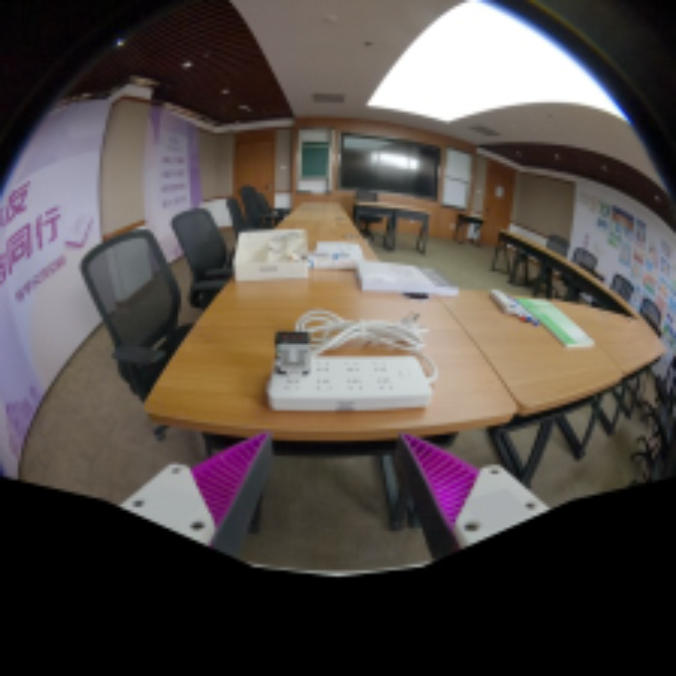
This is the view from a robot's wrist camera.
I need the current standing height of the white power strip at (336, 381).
I'd say 2.8 cm.
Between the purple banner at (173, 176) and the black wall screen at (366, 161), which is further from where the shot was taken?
The black wall screen is further.
